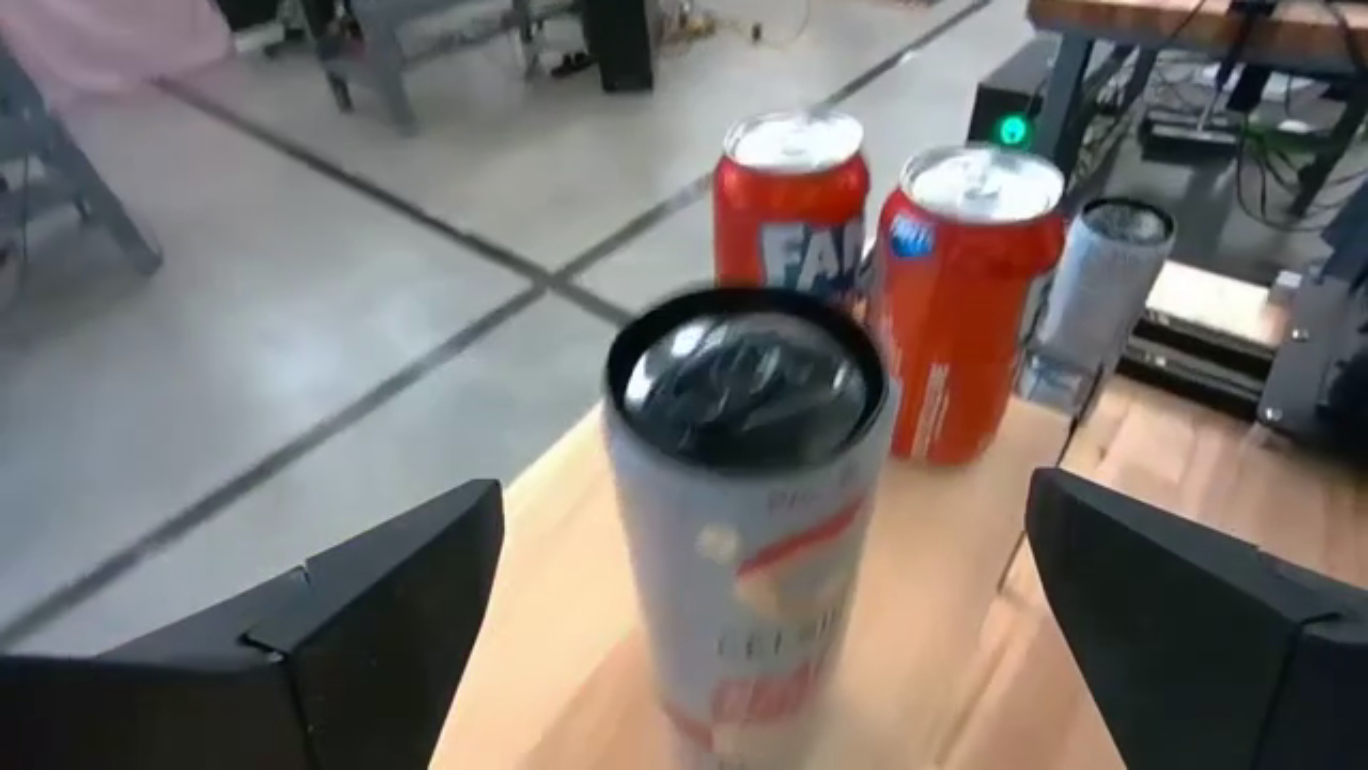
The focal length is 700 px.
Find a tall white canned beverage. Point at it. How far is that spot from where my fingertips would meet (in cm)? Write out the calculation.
Where the fingertips would meet: at (752, 511), depth: about 11.0 cm
Tall white canned beverage: at (747, 514), depth: about 12.0 cm
Forward = object depth - fingertip depth = 12.0 - 11.0 = 1.0 cm
Right of the fingertips: about 0.0 cm
Down from the fingertips: about 0.2 cm
Straight-line distance = sqrt(forward^2 + right^2 + down^2) = sqrt(1.0^2 + 0.0^2 + 0.2^2) = 1.0 cm
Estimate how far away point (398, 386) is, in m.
1.84
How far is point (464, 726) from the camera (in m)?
0.24
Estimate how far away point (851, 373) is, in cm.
13.0
